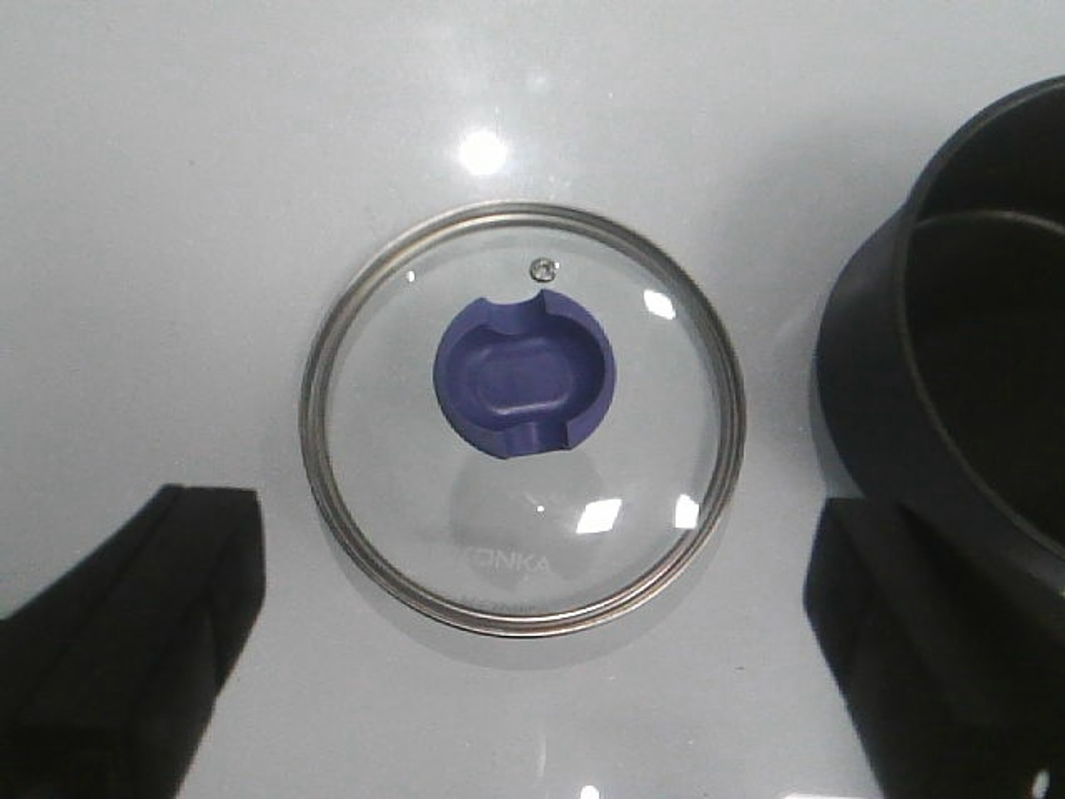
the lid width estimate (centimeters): 17.4
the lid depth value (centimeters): 27.8
